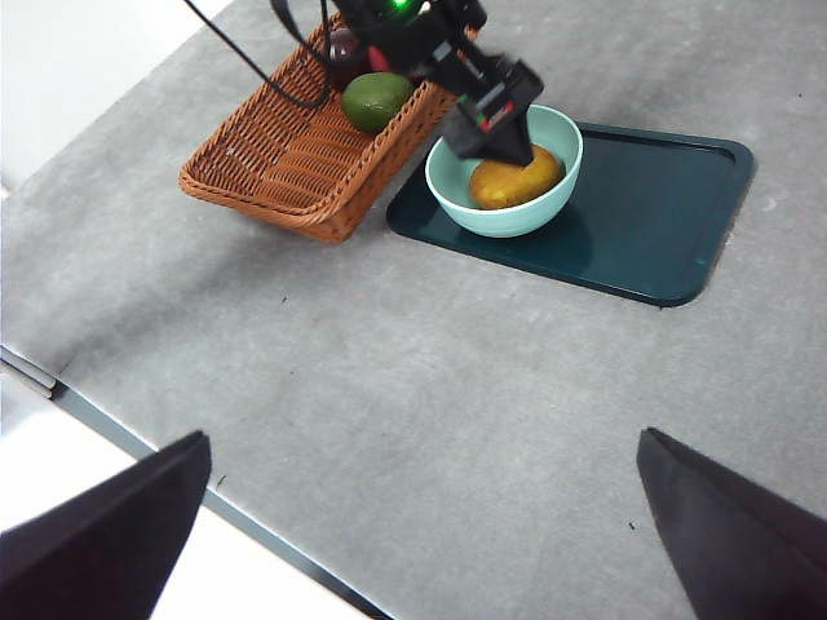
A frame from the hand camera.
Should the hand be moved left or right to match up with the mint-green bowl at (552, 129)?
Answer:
Looks like right.
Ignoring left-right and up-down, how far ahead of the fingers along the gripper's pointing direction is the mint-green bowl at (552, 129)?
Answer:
Something like 37.7 cm.
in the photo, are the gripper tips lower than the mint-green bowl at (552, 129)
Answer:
Yes.
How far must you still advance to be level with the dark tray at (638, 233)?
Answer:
Around 32.0 cm forward.
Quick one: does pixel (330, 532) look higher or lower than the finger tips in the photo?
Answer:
Pixel (330, 532) is lower in the photo.
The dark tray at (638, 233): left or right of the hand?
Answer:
The dark tray at (638, 233)? right.
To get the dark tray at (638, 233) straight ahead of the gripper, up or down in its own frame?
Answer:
You'd move down.
